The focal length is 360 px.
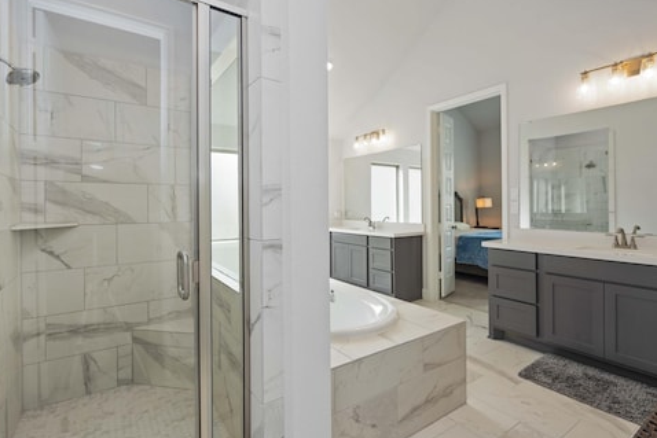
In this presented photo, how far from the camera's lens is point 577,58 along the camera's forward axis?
276 centimetres

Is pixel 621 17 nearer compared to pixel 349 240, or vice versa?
pixel 621 17

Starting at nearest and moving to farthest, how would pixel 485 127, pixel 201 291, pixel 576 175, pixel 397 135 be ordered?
pixel 201 291 < pixel 576 175 < pixel 397 135 < pixel 485 127

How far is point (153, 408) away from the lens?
66.2 inches

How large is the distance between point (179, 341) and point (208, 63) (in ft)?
3.64

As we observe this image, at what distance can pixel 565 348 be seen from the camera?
8.46 feet

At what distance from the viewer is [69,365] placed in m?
1.76

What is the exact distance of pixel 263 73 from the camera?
1197mm

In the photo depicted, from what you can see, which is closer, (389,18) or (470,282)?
(389,18)

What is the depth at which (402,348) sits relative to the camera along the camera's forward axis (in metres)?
1.79

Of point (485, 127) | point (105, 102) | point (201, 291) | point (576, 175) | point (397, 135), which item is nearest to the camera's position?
point (201, 291)

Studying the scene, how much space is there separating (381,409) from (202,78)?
162 cm

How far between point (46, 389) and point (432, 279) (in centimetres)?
350

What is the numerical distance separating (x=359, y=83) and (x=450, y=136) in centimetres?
130

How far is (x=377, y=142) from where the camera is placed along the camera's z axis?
4741mm

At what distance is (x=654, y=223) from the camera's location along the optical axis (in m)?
2.46

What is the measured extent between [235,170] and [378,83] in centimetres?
364

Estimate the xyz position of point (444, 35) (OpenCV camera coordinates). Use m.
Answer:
(1.21, -1.91, 3.67)

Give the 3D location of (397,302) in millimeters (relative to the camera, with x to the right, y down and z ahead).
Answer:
(469, 560, 2447)

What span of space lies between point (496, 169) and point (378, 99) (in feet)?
9.03

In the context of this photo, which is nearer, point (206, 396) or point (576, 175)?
point (206, 396)

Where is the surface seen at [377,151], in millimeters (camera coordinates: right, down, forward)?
(651, -897, 4761)

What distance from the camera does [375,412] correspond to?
169cm
